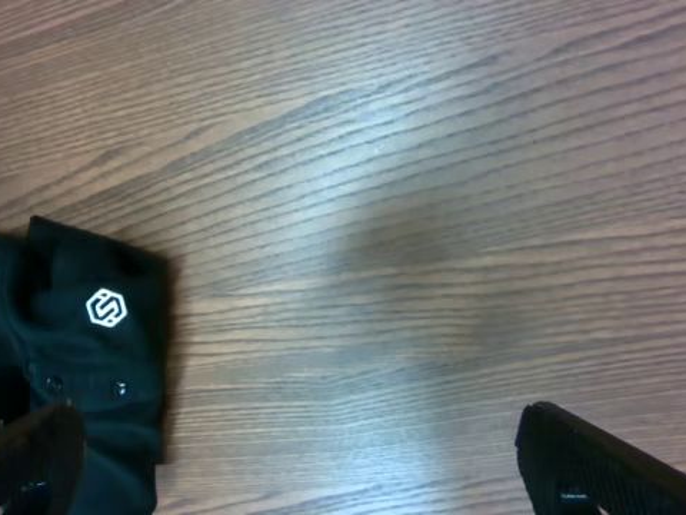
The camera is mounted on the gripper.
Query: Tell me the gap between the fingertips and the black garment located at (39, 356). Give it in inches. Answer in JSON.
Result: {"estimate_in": 11.6}
